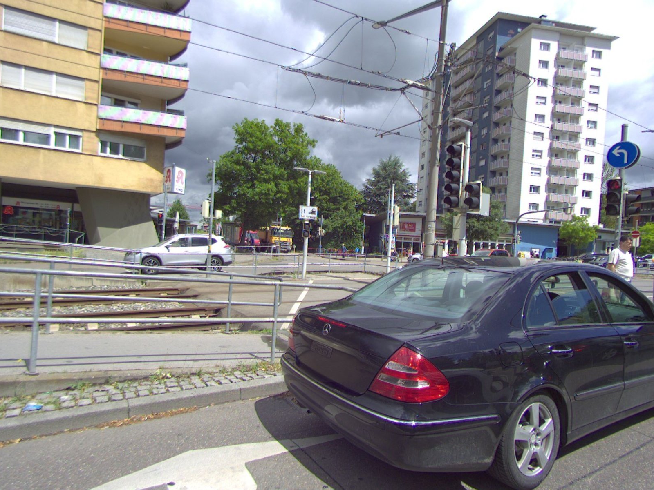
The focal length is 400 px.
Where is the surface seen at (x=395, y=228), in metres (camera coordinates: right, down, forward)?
(10.24, -2.32, 61.13)

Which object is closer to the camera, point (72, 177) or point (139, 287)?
point (139, 287)

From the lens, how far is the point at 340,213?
61838 mm

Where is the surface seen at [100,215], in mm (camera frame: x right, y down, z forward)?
(-13735, -1733, 23651)

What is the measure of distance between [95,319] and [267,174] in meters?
23.5

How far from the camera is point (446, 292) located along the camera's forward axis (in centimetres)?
452

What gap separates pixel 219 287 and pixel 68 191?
19.9 m

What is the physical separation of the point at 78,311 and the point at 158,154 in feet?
61.2

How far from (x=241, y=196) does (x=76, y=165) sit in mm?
11467

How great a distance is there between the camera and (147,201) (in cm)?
2827

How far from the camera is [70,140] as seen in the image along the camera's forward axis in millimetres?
22042

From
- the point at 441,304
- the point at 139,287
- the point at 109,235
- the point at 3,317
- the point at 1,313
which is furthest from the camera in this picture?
the point at 109,235

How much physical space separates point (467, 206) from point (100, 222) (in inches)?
878

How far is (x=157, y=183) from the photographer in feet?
78.9

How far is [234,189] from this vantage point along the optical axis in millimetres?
31483

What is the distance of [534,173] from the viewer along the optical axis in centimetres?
6720

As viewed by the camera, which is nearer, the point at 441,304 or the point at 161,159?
the point at 441,304

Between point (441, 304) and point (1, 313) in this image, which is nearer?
point (441, 304)

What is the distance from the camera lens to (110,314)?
775 centimetres

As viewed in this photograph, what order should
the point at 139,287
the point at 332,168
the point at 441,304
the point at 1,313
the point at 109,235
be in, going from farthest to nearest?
1. the point at 332,168
2. the point at 109,235
3. the point at 139,287
4. the point at 1,313
5. the point at 441,304

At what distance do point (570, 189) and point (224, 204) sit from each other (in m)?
61.6

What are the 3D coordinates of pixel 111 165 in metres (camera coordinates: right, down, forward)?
(-12.53, -4.43, 22.76)

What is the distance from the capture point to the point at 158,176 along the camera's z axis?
24.1m
